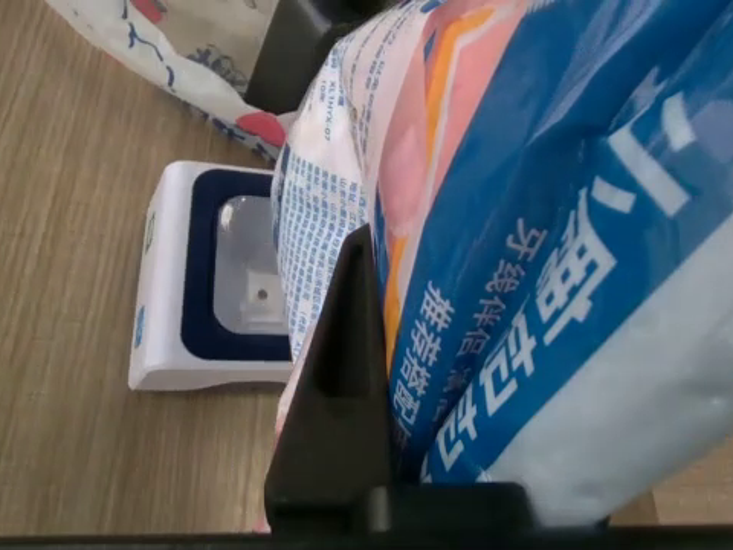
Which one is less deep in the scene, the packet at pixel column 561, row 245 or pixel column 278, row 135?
the packet at pixel column 561, row 245
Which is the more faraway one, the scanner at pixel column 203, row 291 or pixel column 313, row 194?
the scanner at pixel column 203, row 291
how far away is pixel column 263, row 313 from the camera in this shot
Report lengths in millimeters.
225 mm
